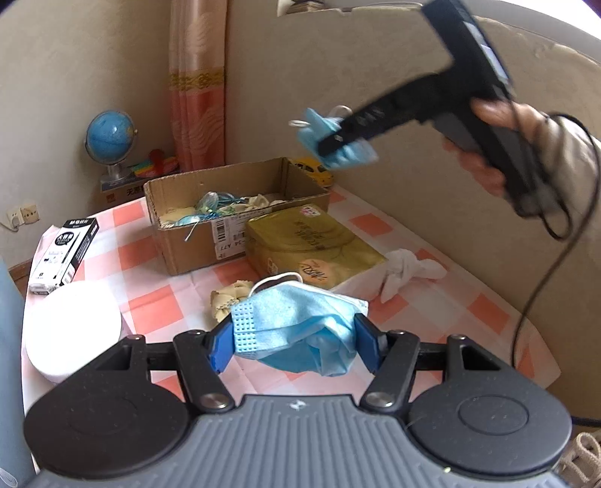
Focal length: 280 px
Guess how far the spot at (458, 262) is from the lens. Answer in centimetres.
38.1cm
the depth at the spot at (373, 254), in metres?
0.280m
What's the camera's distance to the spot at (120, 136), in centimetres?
81.5cm
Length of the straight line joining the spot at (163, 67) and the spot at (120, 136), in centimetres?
38.8cm
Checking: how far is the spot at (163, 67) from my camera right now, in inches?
35.8in
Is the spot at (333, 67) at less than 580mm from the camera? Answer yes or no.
Yes
